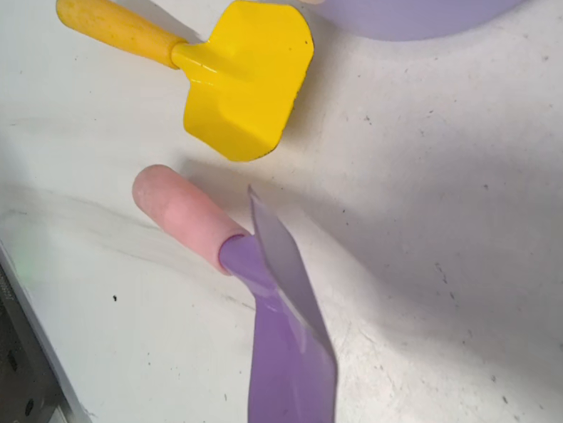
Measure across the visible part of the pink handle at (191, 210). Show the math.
Physical span ~ 2.4 cm
Edges: (173, 237), (204, 193)
Apparent span = sqrt((204 - 173)**2 + (237 - 193)**2) = 54 px
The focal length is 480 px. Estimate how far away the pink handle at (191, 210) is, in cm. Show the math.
Distance from the camera = focal length * physical span / apparent span = 480 * 2.4 / 54 = 21.3 cm
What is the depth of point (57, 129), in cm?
34.4
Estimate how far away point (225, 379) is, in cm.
22.6
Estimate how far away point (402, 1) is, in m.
0.169
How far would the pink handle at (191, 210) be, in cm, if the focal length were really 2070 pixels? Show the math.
Distance from the camera = focal length * physical span / apparent span = 2070 * 2.4 / 54 = 92.0 cm
